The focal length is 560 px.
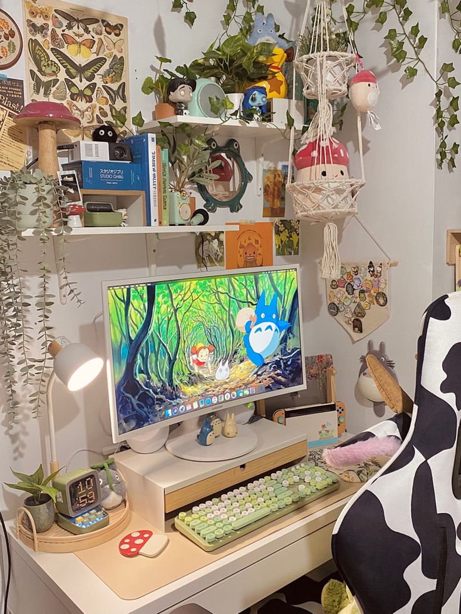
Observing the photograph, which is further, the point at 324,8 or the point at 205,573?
the point at 324,8

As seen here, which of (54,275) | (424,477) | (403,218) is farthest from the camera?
(403,218)

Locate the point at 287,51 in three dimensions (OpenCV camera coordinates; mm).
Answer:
(191, -853, 1870)

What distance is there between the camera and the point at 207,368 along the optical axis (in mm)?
1533

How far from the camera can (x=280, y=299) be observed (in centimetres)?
169

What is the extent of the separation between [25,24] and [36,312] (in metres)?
0.74

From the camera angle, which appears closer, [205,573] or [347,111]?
[205,573]

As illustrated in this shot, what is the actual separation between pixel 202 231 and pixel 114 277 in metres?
0.29

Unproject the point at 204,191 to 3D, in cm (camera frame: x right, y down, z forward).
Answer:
(-8, -38, 183)

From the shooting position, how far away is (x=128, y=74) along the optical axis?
1.63 metres

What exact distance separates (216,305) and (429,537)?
0.86 meters

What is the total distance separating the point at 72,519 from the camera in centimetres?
132

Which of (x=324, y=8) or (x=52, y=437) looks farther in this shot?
(x=324, y=8)

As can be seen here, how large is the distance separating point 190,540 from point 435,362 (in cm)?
79

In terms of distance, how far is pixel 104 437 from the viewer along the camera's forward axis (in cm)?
169

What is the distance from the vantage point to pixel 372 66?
186cm

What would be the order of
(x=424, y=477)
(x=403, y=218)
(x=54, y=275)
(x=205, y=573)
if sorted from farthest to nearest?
1. (x=403, y=218)
2. (x=54, y=275)
3. (x=205, y=573)
4. (x=424, y=477)

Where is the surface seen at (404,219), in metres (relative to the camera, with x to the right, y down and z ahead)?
(0.57, -0.29, 1.83)

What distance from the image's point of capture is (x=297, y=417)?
6.05ft

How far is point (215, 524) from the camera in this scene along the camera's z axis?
132 centimetres

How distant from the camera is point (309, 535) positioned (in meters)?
1.40

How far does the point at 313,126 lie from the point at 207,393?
888 mm

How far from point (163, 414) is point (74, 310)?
1.34 ft
